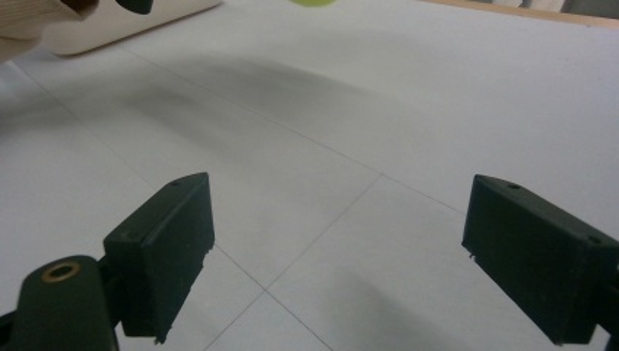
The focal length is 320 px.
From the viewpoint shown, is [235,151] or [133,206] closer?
[133,206]

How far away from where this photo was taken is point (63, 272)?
0.063 m

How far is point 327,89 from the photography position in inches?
10.30

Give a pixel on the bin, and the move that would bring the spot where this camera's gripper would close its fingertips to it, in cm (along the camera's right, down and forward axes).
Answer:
(137, 25), offset (-20.7, -18.3, 25.3)

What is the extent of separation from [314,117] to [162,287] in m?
0.181

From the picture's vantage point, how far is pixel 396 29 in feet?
1.119

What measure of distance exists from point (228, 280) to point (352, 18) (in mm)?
344

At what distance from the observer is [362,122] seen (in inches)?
8.90

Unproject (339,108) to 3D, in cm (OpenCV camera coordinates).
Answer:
(2.4, -5.1, 24.0)

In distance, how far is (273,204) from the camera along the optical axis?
177mm

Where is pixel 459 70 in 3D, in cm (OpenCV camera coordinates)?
(12.8, -8.9, 26.8)

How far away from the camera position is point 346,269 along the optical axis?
0.478 feet

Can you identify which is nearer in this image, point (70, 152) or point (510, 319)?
point (510, 319)

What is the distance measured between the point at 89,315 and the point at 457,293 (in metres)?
0.132

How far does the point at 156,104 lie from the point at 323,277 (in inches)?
8.19

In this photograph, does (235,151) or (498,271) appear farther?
(235,151)

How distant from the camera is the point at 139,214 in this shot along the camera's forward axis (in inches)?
2.93

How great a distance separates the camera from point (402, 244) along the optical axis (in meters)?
0.153
